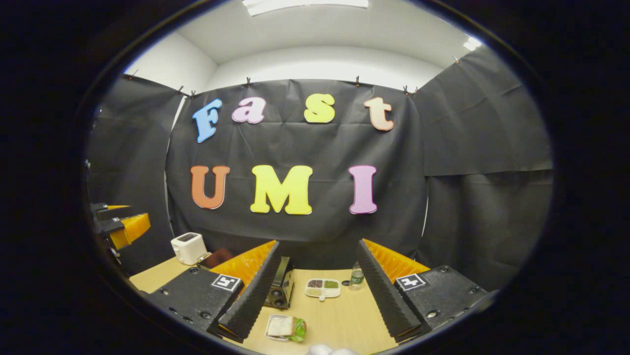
Is the small green bottle near (357, 277) at less than 29 in from the camera?
=> yes
What's the length of the vector from the small green bottle near (357, 277) to the point at (214, 166), in inches? Tell me briefly.
=> About 40.8 in.
what depth is the point at (214, 166) at
I need it in inches. Tell me briefly.
=> About 33.4 in.
Quick one: the point at (263, 103) or the point at (429, 266), which is farther out from the camera? Tell me briefly.
=> I'd go with the point at (263, 103).
